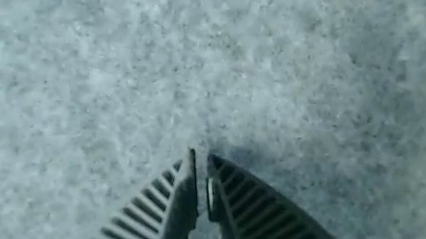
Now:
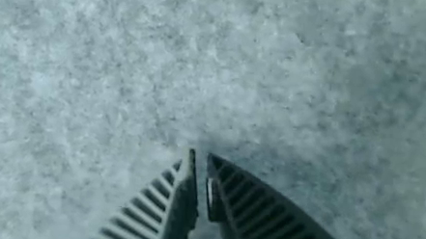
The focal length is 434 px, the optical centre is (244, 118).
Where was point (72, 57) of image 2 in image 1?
[131, 57]
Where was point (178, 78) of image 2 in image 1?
[232, 87]
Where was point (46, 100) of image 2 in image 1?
[102, 97]
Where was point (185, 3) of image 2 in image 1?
[247, 14]
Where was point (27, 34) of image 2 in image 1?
[90, 30]
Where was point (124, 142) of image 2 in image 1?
[173, 145]
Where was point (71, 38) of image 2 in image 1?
[132, 38]
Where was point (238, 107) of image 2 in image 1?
[287, 120]
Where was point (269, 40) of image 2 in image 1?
[325, 58]
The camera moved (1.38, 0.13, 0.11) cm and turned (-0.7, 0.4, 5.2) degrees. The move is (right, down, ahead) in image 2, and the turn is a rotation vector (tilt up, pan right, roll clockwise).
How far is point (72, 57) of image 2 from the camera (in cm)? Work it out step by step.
Same point in image 1: (131, 57)
Lens distortion: small
Corrected for the turn = (131, 57) rotated by (0.7, -0.4, -5.2) degrees = (122, 62)
Parallax in x = 122 − 72 = 50 px
Pixels from centre = 122 − 244 = -122 px
Depth = (focal length × move right − pixels from centre × move ahead) ÷ parallax = (434 × 1.38 − (-122) × 0.11) ÷ 50 = (598.92 − (-13.42)) ÷ 50 = 612.34 ÷ 50 = 12.2 cm
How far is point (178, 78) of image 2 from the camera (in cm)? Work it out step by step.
Same point in image 1: (232, 87)
Lens distortion: small
Corrected for the turn = (232, 87) rotated by (0.7, -0.4, -5.2) degrees = (226, 83)
Parallax in x = 226 − 178 = 48 px
Pixels from centre = 226 − 244 = -18 px
Depth = (focal length × move right − pixels from centre × move ahead) ÷ parallax = (434 × 1.38 − (-18) × 0.11) ÷ 48 = (598.92 − (-1.98)) ÷ 48 = 600.9 ÷ 48 = 12.5 cm
